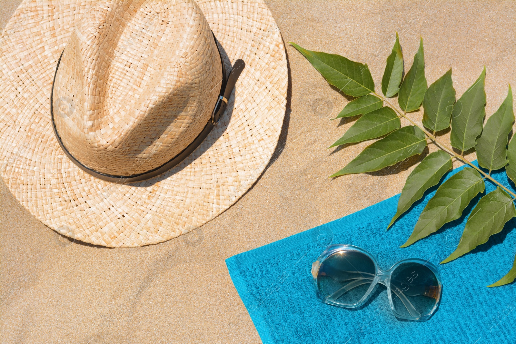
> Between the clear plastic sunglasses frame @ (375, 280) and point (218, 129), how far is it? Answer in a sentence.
The distance is about 9.4 in.
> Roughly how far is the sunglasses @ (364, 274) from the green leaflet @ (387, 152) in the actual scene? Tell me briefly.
5.4 in or so.
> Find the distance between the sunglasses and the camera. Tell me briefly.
Somewhere near 18.9 in.
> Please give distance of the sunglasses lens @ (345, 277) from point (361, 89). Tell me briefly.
~8.2 in
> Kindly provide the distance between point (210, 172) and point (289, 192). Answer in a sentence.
I get 4.1 in.
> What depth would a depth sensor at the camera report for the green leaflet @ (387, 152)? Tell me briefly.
Maybe 18.2 in.
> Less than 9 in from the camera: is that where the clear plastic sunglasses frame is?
no
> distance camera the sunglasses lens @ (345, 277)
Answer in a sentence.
It's roughly 18.8 in from the lens.
